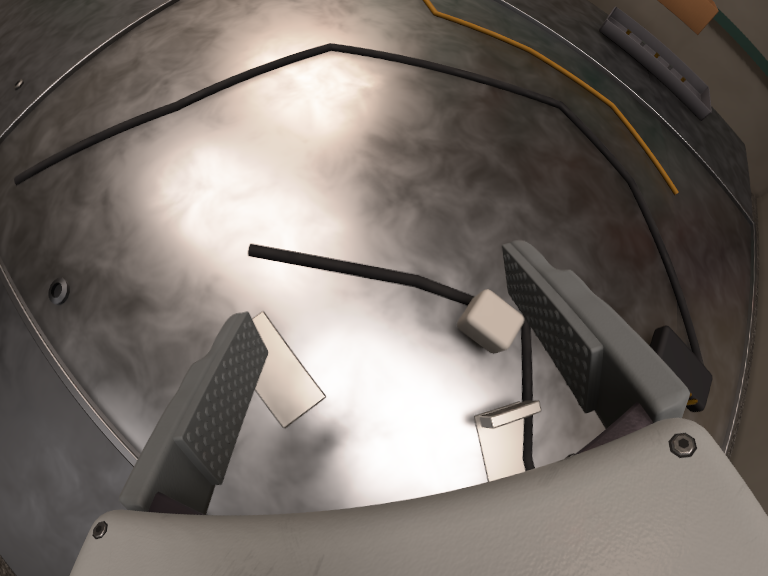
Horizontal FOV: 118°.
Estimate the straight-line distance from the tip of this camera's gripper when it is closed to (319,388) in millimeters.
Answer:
205

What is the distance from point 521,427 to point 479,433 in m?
0.047

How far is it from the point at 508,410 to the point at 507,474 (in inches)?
3.06

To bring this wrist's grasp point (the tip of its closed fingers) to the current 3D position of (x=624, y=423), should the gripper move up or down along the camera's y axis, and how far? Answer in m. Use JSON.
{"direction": "down", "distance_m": 0.020}

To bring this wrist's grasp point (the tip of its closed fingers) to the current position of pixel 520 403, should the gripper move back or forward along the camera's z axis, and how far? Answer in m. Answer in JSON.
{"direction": "forward", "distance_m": 0.184}

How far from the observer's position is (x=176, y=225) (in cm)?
35.1

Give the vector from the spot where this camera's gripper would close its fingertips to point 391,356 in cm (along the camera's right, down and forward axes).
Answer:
(1.0, 5.9, 20.1)

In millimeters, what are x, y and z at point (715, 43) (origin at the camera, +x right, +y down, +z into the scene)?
(2178, -1607, 1371)

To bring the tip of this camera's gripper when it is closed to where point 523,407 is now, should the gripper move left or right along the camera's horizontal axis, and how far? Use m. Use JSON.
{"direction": "right", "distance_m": 0.129}

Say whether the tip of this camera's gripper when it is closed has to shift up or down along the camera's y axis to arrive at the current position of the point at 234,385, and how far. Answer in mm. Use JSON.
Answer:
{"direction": "down", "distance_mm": 28}

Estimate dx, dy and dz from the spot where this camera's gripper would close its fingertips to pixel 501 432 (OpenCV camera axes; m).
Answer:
(0.118, 0.137, 0.191)

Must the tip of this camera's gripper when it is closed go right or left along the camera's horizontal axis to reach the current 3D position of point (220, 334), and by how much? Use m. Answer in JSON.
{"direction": "left", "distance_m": 0.059}

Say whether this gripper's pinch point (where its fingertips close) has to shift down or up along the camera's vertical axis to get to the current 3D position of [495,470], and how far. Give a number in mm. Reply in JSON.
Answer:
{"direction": "down", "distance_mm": 173}

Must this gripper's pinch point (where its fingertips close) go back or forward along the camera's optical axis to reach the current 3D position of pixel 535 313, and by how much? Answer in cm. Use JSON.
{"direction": "back", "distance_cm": 3.5}

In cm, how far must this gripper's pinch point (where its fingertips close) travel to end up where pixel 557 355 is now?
7.3

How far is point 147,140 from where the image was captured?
376 mm

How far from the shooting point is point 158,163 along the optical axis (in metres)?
0.369

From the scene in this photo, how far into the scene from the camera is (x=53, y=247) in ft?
1.040

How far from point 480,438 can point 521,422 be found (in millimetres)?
48

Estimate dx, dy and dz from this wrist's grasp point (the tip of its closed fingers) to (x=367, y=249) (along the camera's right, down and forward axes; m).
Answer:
(-0.014, -0.045, 0.230)
